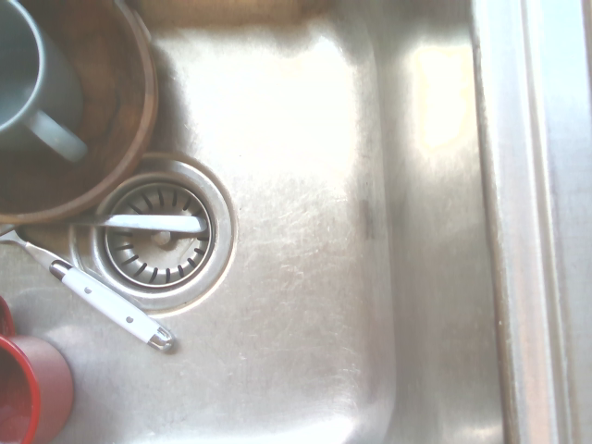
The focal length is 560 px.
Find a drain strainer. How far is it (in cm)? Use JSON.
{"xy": [161, 259], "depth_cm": 43.1}
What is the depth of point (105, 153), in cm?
41.5
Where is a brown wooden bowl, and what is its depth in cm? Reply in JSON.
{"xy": [99, 34], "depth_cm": 40.2}
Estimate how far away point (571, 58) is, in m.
0.221
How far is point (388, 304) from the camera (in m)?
0.415
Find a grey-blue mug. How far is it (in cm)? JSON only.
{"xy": [33, 96], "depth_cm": 33.4}
